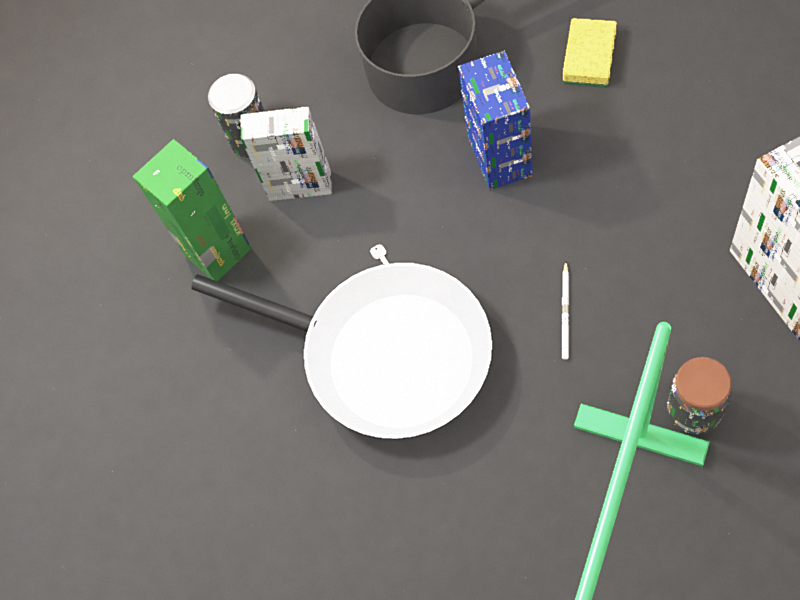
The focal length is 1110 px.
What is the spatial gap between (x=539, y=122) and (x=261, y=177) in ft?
1.318

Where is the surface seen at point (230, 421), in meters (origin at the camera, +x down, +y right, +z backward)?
(0.158, -0.221, -1.441)

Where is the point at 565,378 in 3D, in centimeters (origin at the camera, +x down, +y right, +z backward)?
(10.0, 21.1, -140.7)

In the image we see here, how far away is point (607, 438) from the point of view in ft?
4.484

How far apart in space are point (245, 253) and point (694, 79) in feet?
2.235

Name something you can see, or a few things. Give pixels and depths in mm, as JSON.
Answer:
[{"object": "can", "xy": [233, 105], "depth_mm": 1504}, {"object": "pencil", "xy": [565, 312], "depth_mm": 1437}]

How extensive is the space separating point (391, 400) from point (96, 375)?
1.335 feet

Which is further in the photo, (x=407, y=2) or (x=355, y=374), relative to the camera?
(x=407, y=2)

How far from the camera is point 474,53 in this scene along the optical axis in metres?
1.575

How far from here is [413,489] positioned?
1371 mm

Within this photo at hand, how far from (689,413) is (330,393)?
44.6 centimetres

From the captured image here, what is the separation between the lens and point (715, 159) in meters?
1.512

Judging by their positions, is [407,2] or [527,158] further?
[407,2]

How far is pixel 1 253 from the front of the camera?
5.239 feet

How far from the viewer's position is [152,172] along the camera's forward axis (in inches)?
53.57

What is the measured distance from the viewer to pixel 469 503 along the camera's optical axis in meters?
1.355

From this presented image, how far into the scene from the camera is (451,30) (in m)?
1.657

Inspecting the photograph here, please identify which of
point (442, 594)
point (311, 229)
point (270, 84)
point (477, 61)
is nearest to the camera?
point (442, 594)
